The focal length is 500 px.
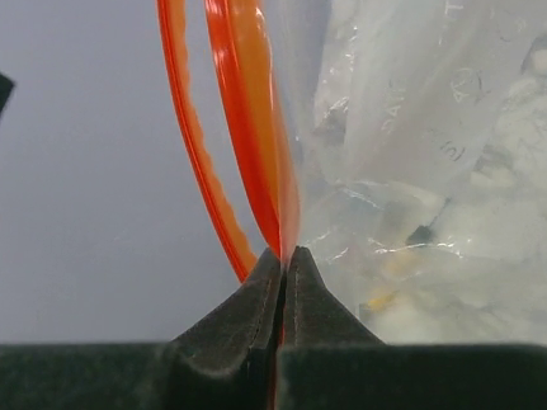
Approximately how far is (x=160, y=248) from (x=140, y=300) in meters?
0.072

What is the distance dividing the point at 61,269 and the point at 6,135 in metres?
0.173

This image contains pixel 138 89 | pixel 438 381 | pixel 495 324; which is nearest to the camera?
pixel 438 381

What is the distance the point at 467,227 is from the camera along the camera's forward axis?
14.92 inches

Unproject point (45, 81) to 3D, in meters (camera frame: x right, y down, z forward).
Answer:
(-0.277, -0.150, 0.620)

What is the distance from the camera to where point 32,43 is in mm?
614

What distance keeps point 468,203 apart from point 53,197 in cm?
48.8

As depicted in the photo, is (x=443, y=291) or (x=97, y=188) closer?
(x=443, y=291)

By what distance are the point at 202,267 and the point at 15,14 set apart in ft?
1.265

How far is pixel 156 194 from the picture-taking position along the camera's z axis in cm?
67.0

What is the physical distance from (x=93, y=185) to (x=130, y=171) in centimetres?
4.8

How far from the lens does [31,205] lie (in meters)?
0.620

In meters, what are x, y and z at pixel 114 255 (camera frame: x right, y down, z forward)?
(-0.202, 0.065, 0.655)

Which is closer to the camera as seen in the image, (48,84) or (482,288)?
(482,288)

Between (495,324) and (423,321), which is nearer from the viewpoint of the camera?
(495,324)

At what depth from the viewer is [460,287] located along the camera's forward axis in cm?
37.6

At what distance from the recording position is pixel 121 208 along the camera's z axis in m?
0.655

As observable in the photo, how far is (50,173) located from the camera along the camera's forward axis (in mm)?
625

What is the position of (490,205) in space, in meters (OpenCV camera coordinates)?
(0.163, 0.000, 0.362)

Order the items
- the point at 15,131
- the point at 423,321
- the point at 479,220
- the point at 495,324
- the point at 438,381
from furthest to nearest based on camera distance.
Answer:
the point at 15,131
the point at 423,321
the point at 479,220
the point at 495,324
the point at 438,381

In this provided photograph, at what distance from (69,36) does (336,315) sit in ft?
2.095

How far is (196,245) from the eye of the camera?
2.265 ft

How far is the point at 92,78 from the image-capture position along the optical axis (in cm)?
63.8
